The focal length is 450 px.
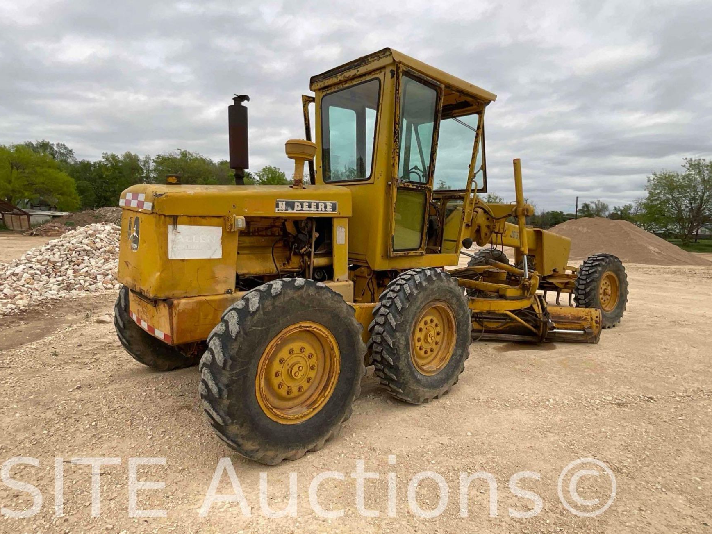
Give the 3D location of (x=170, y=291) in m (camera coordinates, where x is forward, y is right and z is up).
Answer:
(2.88, -1.20, -0.16)

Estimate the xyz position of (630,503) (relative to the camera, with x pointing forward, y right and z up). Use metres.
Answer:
(2.50, 1.52, -1.31)

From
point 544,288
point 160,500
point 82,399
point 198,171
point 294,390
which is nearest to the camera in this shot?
point 160,500

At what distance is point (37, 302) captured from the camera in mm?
7576

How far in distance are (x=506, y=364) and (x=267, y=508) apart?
327 cm

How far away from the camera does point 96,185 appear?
46034 millimetres

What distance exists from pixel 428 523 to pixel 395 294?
65.8 inches

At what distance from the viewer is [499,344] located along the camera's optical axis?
5694 mm

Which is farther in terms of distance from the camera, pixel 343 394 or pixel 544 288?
pixel 544 288

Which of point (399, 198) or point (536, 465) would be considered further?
point (399, 198)

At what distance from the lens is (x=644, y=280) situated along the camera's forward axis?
39.3 feet

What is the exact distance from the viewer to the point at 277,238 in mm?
3594

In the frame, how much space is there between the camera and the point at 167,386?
3.96 m

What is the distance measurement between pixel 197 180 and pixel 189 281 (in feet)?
131

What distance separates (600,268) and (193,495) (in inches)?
244

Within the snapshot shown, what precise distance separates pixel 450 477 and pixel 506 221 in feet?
12.4

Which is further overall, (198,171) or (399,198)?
(198,171)

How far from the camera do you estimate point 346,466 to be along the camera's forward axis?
2.80 metres

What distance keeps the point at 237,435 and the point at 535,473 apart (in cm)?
181

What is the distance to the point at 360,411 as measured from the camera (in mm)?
3573

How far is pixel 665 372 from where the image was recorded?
4.65 m

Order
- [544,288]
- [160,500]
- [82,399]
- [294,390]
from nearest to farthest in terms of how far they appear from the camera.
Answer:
[160,500]
[294,390]
[82,399]
[544,288]

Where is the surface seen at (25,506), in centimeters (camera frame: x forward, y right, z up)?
(235, -176, -127)
